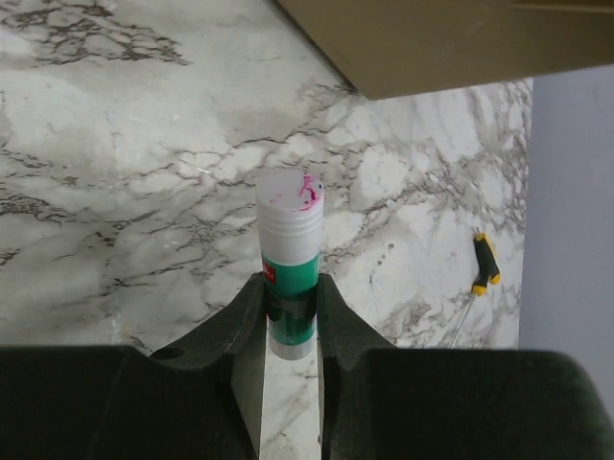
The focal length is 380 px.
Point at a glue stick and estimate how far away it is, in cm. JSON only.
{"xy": [289, 194], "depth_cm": 10.6}
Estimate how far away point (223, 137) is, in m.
0.199
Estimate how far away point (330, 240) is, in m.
0.264
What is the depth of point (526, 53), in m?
0.178
